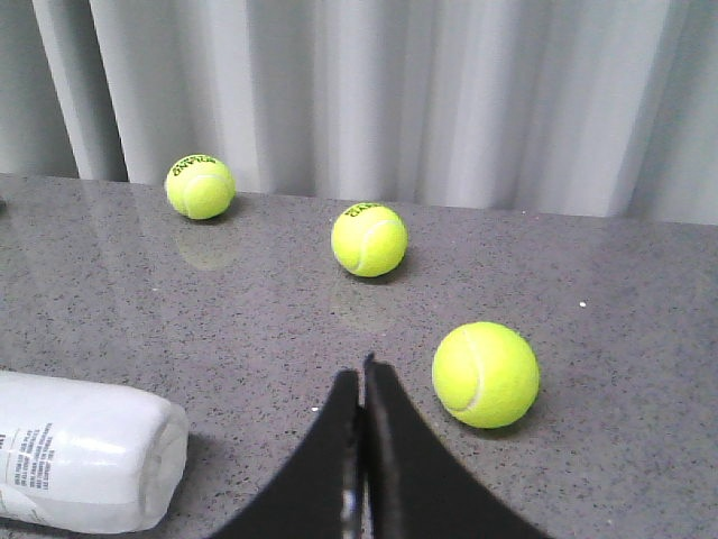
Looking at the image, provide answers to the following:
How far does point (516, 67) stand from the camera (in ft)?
1.841

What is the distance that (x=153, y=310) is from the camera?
18.10 inches

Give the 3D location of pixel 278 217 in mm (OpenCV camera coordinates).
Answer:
(-83, -43, 600)

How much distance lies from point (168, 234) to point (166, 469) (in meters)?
0.312

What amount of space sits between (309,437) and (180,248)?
0.487m

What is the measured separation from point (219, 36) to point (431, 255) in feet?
1.011

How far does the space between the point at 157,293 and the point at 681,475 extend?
407 mm

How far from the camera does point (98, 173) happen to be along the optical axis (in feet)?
2.206

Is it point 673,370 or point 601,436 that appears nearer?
point 601,436

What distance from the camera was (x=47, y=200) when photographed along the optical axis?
623 millimetres

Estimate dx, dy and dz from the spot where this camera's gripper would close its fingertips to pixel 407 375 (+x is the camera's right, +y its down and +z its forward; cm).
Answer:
(3.5, 5.4, 28.5)

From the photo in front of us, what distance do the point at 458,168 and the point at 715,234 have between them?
27.8 cm

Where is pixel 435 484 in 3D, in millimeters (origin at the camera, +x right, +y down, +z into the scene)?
(10, 30, 72)

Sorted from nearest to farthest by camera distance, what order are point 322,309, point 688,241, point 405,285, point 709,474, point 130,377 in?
point 709,474 < point 130,377 < point 322,309 < point 405,285 < point 688,241

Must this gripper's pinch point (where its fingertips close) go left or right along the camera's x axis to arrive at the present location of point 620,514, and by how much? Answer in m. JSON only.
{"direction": "right", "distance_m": 0.146}

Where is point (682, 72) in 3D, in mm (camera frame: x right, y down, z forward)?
(334, -188, 569)

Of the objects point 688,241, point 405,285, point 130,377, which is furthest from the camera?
point 688,241

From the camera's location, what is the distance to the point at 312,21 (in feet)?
1.869

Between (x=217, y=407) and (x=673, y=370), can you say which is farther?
(x=673, y=370)

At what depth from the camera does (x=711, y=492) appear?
12.82 inches

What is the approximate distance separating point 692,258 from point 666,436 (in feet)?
0.835

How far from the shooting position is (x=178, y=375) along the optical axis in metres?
0.397

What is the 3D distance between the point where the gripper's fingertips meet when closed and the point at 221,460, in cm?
25.4

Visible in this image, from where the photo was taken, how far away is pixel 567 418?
0.371 metres

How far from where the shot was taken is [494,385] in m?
0.331

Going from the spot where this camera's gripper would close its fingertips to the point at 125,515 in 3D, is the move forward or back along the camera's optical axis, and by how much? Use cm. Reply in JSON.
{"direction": "forward", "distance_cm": 15.1}

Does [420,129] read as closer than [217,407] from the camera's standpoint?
No
